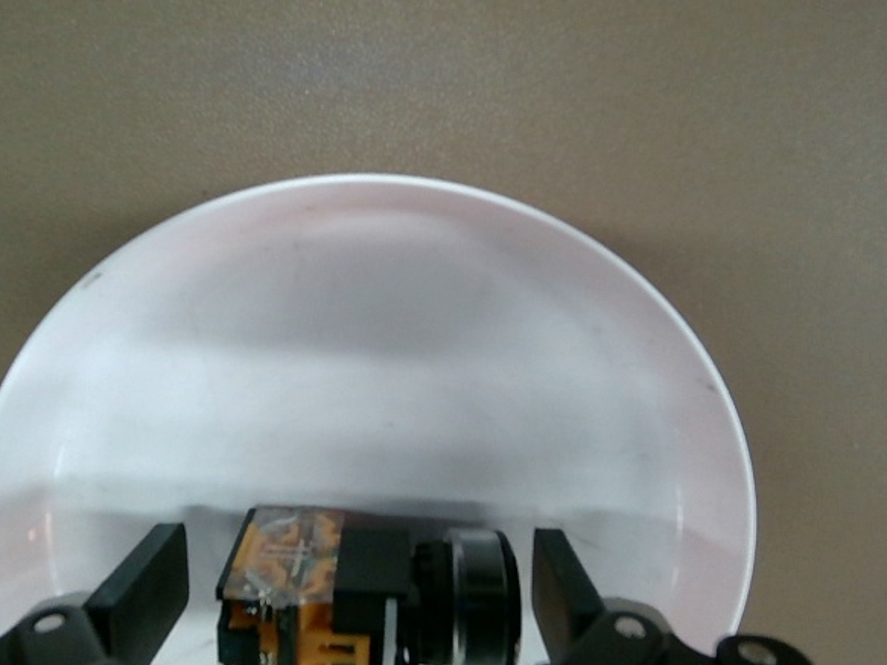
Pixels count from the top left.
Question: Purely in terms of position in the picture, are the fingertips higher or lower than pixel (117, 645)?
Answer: Higher

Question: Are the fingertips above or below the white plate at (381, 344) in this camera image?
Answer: Below

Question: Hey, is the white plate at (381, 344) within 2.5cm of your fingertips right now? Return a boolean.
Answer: False

